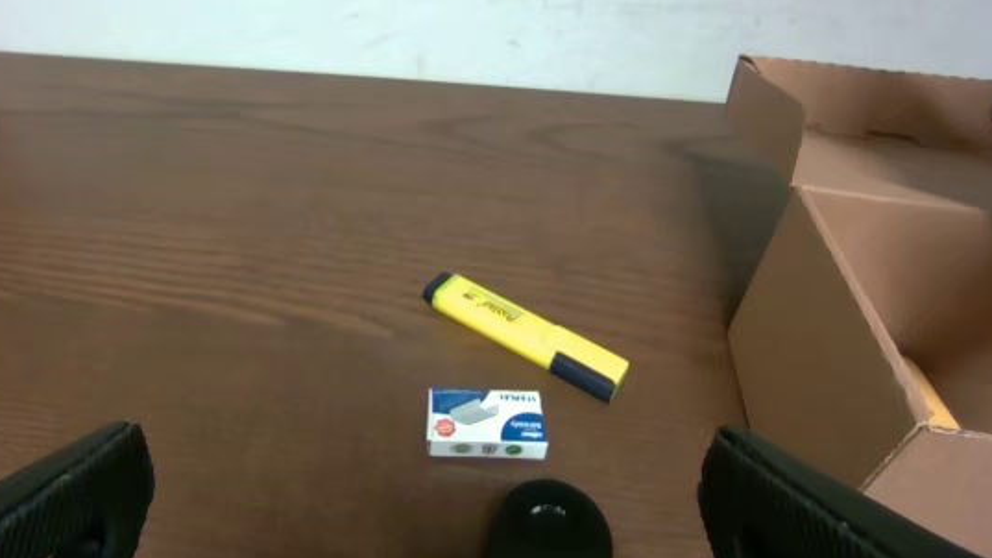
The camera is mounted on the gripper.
how far is the yellow highlighter near column 558, row 351 in front of gripper along the direction its pointing
Answer in mm. 180
The gripper needs to line up with the yellow highlighter near column 558, row 351; what side-to-side move does that take, in mm? Count right as positive. 70
